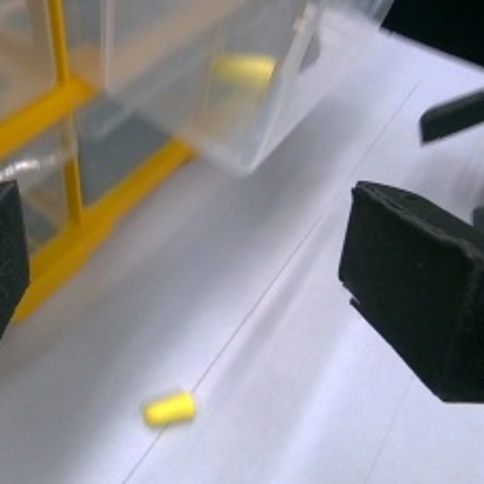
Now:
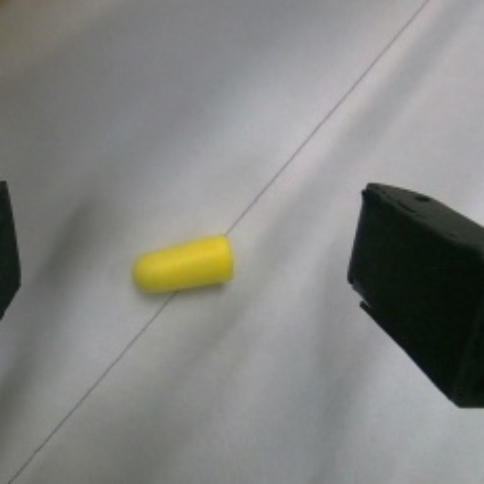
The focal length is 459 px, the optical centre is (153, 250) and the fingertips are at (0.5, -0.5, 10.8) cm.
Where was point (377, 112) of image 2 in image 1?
[270, 318]
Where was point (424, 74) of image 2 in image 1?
[294, 295]
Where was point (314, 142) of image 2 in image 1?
[236, 338]
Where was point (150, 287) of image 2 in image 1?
[153, 421]
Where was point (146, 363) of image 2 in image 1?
[155, 466]
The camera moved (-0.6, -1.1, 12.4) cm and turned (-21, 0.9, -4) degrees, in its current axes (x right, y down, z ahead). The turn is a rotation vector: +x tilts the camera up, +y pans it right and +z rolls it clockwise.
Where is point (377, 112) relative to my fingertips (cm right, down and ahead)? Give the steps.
Match in image 1: (270, 318)
Lens distortion: small
Corrected for the turn = (270, 318) rotated by (21, -0.9, 4) degrees = (264, 156)
Disparity in x = 264 − 377 = -113 px
Pixels from centre = 264 − 153 = 111 px
Depth = (focal length × move right − pixels from centre × move ahead) / disparity = (459 × (-0.6) − 111 × 12.4) / (-113) = (-275.4 − 1376.4) / (-113) = -1651.8 / (-113) = 14.6 cm
Right of the camera = (x − centre x) × depth / focal length = (377 − 153) × 14.6 / 459 = 7.1 cm
Down from the camera = (y − centre y) × depth / focal length = (112 − 250) × 14.6 / 459 = -4.4 cm
From the fingertips = (right, down, depth) − fingertips = (7.1, -4.4, 14.6) − (0.5, -0.5, 10.8) = (6.6, -3.9, 3.8) cm
If I closed now, would that point be between the fingertips? no
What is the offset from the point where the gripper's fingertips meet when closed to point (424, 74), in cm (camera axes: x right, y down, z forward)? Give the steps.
Match in image 1: (294, 295)
Lens distortion: small
Corrected for the turn = (294, 295) rotated by (21, -0.9, 4) degrees = (292, 134)
Disparity in x = 292 − 424 = -132 px
Pixels from centre = 292 − 153 = 139 px
Depth = (focal length × move right − pixels from centre × move ahead) / disparity = (459 × (-0.6) − 139 × 12.4) / (-132) = (-275.4 − 1723.6) / (-132) = -1999 / (-132) = 15.1 cm
Right of the camera = (x − centre x) × depth / focal length = (424 − 153) × 15.1 / 459 = 8.9 cm
Down from the camera = (y − centre y) × depth / focal length = (74 − 250) × 15.1 / 459 = -5.8 cm
From the fingertips = (right, down, depth) − fingertips = (8.9, -5.8, 15.1) − (0.5, -0.5, 10.8) = (8.4, -5.3, 4.3) cm
If I closed now, would that point be between the fingertips? no
